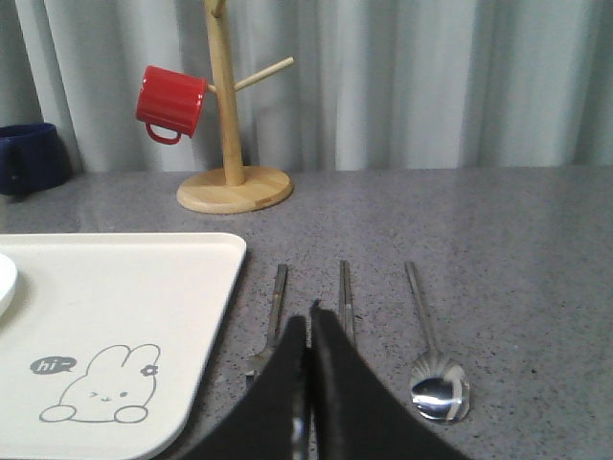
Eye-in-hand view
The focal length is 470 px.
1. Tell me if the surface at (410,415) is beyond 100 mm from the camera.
no
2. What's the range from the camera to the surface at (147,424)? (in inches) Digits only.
11.2
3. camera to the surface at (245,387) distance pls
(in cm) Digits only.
30.9
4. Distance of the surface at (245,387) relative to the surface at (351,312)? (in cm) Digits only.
10.6
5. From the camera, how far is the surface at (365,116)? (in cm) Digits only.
64.9
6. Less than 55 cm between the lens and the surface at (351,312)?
yes
